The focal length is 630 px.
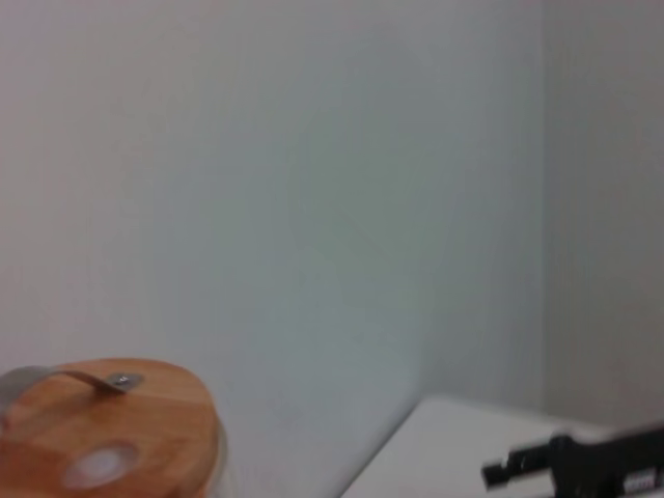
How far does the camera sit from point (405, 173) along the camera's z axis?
0.681 m

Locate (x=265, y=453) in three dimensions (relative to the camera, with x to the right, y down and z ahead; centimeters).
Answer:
(-5.4, 18.0, 56.5)

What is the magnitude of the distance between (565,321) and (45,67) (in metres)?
0.880

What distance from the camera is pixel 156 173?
1.373ft

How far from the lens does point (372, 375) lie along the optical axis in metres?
0.688

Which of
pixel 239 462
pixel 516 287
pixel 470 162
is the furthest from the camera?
pixel 516 287

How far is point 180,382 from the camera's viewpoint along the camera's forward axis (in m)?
0.306

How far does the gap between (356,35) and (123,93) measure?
261 millimetres

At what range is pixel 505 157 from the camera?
0.889m

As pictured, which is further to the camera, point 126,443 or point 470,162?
point 470,162

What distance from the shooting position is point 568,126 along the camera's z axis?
931 mm

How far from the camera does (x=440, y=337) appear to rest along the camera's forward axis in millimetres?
793

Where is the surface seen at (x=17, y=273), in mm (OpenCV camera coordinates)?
(-170, 12, 352)

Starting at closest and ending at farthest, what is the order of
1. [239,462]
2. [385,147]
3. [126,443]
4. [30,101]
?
1. [126,443]
2. [30,101]
3. [239,462]
4. [385,147]

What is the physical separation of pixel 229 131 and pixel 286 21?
110mm

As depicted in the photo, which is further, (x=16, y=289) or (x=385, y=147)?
(x=385, y=147)

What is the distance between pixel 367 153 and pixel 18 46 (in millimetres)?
346

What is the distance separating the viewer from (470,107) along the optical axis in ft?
2.589

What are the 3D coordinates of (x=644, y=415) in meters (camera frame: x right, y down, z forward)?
(0.494, 0.253, 0.988)

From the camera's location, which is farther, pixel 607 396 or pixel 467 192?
pixel 607 396

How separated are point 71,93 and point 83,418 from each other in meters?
0.192

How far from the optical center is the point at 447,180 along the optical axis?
2.498 feet

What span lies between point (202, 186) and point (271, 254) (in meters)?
0.099
